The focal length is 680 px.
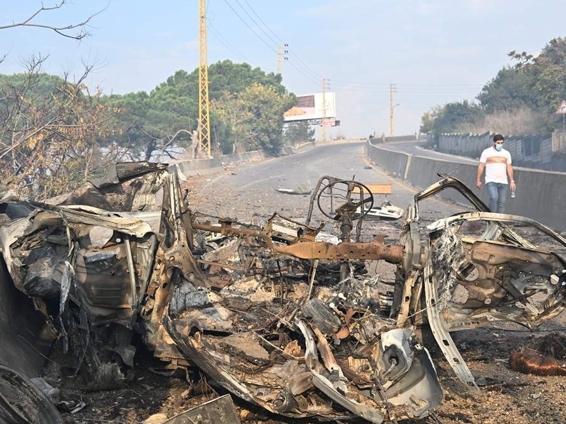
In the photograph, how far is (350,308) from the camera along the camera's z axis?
5106 mm

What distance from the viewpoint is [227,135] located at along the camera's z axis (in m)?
56.9

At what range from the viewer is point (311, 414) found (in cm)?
427

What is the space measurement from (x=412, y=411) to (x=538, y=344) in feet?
7.84

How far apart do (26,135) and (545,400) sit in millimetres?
12698

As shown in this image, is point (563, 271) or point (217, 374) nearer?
point (217, 374)

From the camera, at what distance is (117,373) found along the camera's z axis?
16.6ft

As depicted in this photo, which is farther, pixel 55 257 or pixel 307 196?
pixel 307 196

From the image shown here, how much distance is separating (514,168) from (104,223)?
1140 cm

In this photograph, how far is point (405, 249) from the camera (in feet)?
16.2

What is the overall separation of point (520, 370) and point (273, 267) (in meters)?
2.24

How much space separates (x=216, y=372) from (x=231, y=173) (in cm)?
3045

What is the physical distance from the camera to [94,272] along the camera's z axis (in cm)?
529

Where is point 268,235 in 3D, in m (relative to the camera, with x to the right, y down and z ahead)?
(-0.12, 0.20, 5.75)

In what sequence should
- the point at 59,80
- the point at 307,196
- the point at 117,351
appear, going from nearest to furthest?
the point at 117,351 → the point at 307,196 → the point at 59,80

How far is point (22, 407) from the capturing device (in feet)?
14.0

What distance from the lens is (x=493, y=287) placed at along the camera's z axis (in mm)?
5191

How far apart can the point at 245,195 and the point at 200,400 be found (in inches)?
650

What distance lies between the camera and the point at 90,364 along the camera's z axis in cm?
509

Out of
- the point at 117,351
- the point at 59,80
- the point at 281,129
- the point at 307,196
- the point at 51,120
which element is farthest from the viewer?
the point at 281,129

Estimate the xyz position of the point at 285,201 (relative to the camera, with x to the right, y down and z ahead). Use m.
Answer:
(0.06, -0.29, 18.85)

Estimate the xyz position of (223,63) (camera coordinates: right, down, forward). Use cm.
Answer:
(-604, -1514, 7001)

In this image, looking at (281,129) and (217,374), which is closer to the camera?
(217,374)
